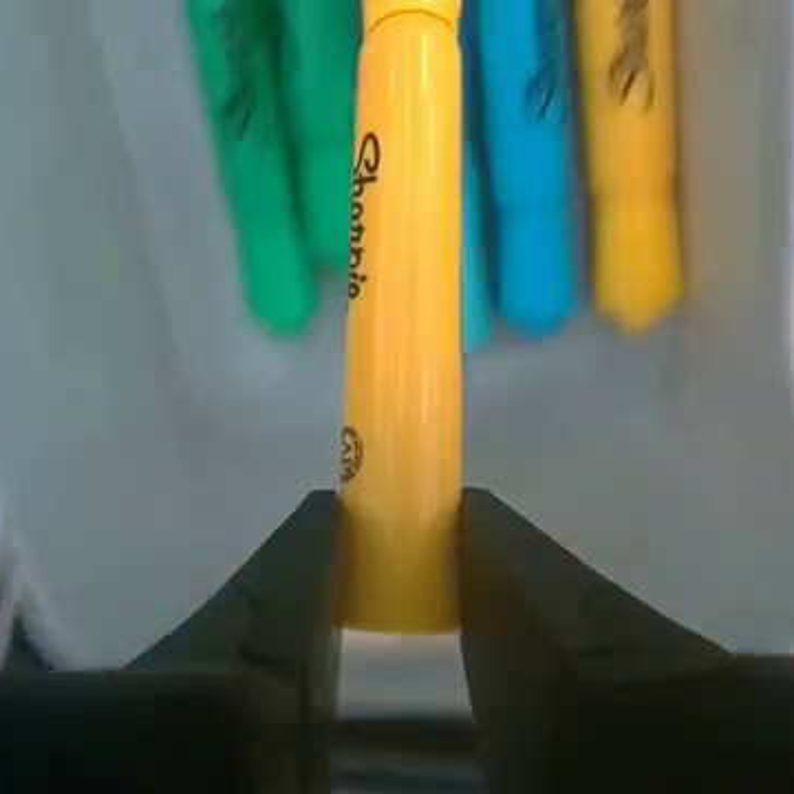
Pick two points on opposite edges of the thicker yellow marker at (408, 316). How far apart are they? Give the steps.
Physical size ≈ 1.7 cm
Edge pixels: (350, 316), (460, 316)
Size in pixels = 460 − 350 = 110 px
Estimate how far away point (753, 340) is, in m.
0.17
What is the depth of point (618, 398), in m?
0.18
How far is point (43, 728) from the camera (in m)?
0.04
